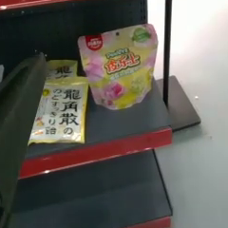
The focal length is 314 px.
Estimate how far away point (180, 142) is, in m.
1.235
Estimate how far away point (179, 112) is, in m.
1.313
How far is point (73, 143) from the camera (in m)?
0.686
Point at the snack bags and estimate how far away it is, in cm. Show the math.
Pixel: (118, 66)
Edge pixels: (87, 76), (155, 61)
Size in pixels = √((155 - 87)² + (76 - 61)²) = 70 px
Real size ≈ 15.6 cm
Distance from the camera = focal length · real size / size in pixels = 314 · 15.6 / 70 = 70.0 cm
